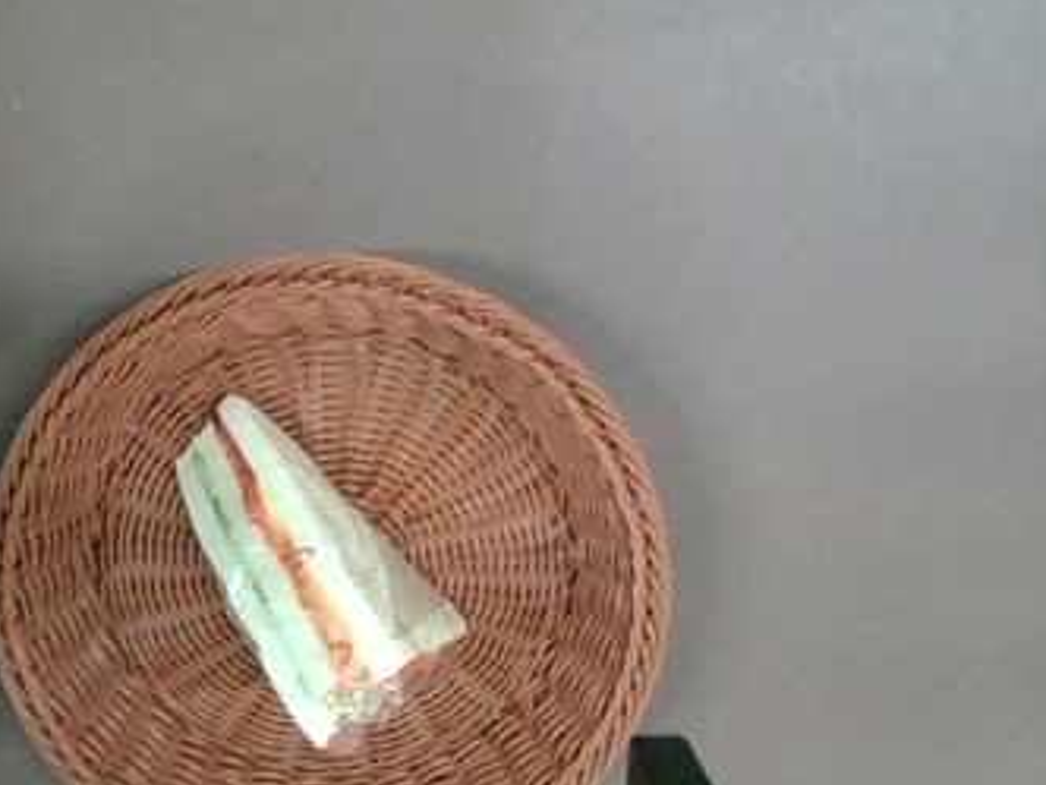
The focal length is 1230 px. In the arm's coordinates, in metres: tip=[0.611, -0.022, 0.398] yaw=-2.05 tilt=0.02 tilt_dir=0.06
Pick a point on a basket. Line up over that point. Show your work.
Basket: pixel (118, 524)
Spot straight below the gripper: (412, 342)
Offset right in the image ≈ -0.135 m
Offset up in the image ≈ -0.085 m
Image right, in the arm's axes = (cos(yaw), sin(yaw)) = (cos(-2.05), sin(-2.05)) = (-0.461, -0.887)
Image up, in the arm's axes = (-sin(yaw), cos(yaw)) = (0.887, -0.461)
Move = offset right * image right + offset up * image up = -0.135 * (-0.461, -0.887) + (-0.085) * (0.887, -0.461) = (-0.013, 0.159) m
New position = tip + move = (0.611, -0.022) + (-0.013, 0.159) = (0.598, 0.137) m
Length of the move = sqrt((-0.013)^2 + 0.159^2) = 0.160 m
Lined up to begin with (within 0.02 m)? 0.160 >= 0.02, so no
